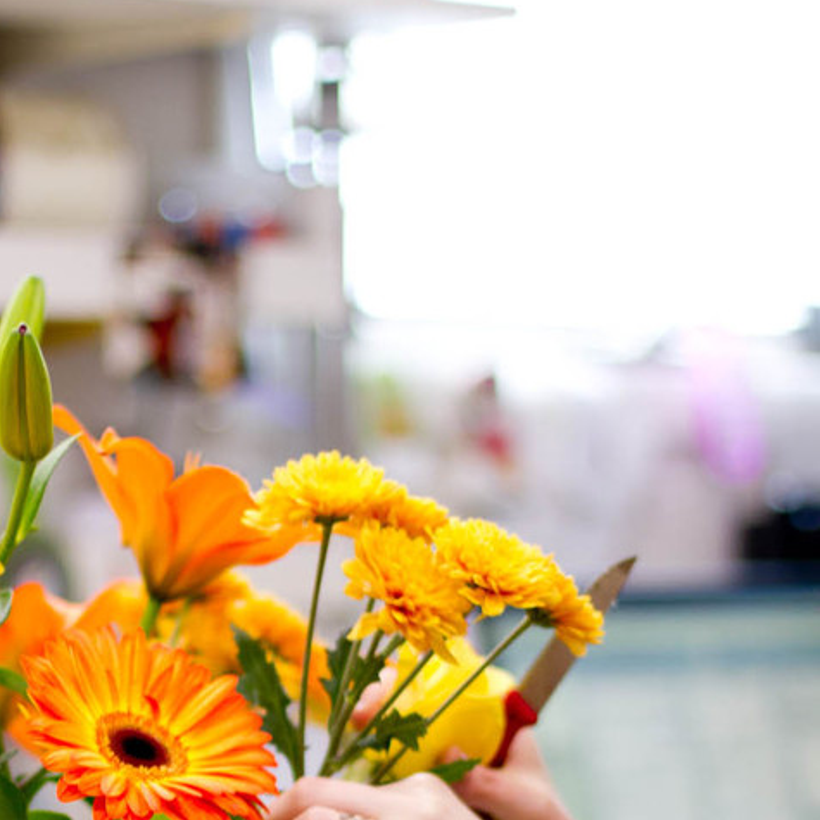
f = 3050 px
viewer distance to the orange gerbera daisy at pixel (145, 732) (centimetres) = 101.6
